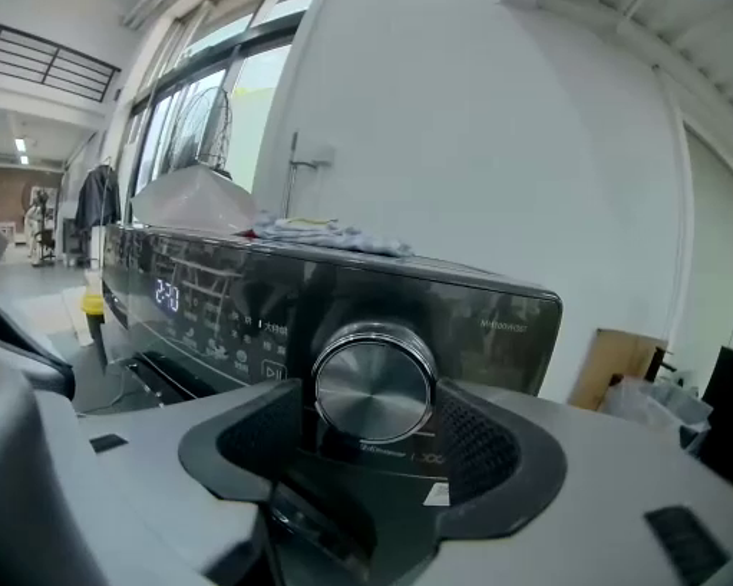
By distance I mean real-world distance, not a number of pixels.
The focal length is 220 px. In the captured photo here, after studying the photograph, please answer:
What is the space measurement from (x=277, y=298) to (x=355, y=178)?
0.830 metres

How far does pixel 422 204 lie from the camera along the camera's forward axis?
77.7 centimetres

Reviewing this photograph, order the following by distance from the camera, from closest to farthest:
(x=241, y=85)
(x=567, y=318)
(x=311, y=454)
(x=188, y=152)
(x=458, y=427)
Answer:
(x=458, y=427) → (x=311, y=454) → (x=567, y=318) → (x=241, y=85) → (x=188, y=152)

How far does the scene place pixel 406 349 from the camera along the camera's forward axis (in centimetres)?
10.0

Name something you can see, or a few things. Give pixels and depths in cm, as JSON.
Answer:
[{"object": "dial", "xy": [373, 391], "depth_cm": 10.4}]

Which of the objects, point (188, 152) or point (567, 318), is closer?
point (567, 318)

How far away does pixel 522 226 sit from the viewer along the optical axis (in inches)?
27.85

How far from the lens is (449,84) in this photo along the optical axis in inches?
25.22

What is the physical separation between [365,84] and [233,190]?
0.922m

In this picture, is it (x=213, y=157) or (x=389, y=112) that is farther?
(x=213, y=157)

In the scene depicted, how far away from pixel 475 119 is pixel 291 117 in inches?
32.41

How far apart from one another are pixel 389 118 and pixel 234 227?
32.75 inches

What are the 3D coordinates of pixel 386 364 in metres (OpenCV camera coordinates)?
(0.009, 0.034, 0.102)

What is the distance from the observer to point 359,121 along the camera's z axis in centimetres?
75.6

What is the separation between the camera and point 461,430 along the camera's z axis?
0.246 ft

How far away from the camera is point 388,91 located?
70.2 centimetres

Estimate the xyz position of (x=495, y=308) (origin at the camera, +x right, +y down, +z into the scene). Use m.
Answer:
(0.070, 0.009, 0.108)

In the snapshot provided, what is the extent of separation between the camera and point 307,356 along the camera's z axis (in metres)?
0.125
